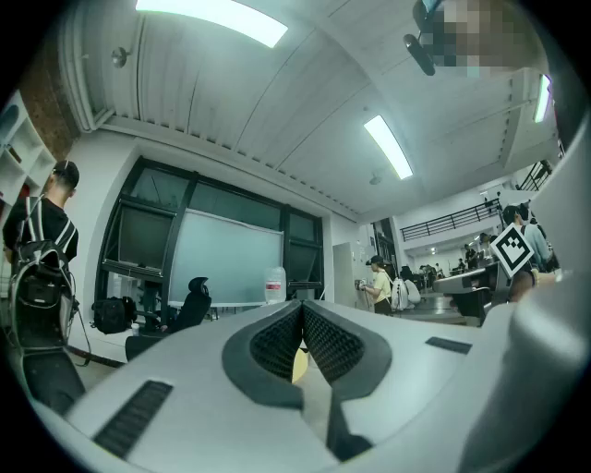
Based on this photo, what's the distance between the spot at pixel column 290, row 220 and the spot at pixel column 278, row 228 in feet?
1.1 ft

I'd like the distance from the camera to the spot at pixel column 278, row 228. Give it in feet.
8.7 ft

Distance of the spot at pixel column 391, row 192 relative to the spot at pixel column 283, row 175 in feet?
7.6 ft

So how far away from us is the spot at pixel column 404, row 201 in this picture in feet?
9.1 ft

In this picture, how far from the camera is the spot at pixel column 391, row 192 in feet?
8.6 ft

What's the depth to the spot at pixel column 290, row 220 in feet?
9.3 ft

Any idea how far the spot at pixel column 225, row 257 is from the spot at pixel column 171, row 265 in feet?
2.4 ft

What is the depth value of the spot at pixel column 283, row 175 in feet?
7.6 ft

